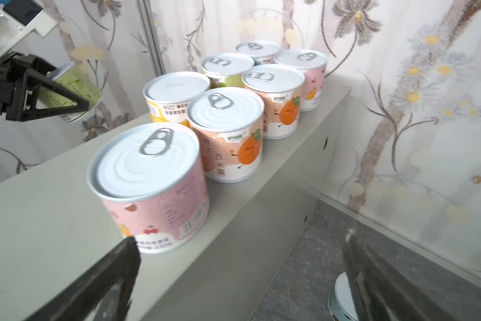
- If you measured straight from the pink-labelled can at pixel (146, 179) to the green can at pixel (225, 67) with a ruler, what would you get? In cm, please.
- The estimated distance from the green can at pixel (225, 67) to the pink-labelled can at pixel (146, 179) is 19.1 cm.
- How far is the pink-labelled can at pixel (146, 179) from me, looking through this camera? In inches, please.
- The pink-labelled can at pixel (146, 179) is at a depth of 5.4 in.
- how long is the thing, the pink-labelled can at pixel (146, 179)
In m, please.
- The actual length of the pink-labelled can at pixel (146, 179) is close to 0.096 m.
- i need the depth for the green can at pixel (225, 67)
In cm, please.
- From the lens, the green can at pixel (225, 67) is about 28.5 cm away.
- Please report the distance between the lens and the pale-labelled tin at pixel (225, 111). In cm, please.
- The distance from the camera to the pale-labelled tin at pixel (225, 111) is 19.8 cm.
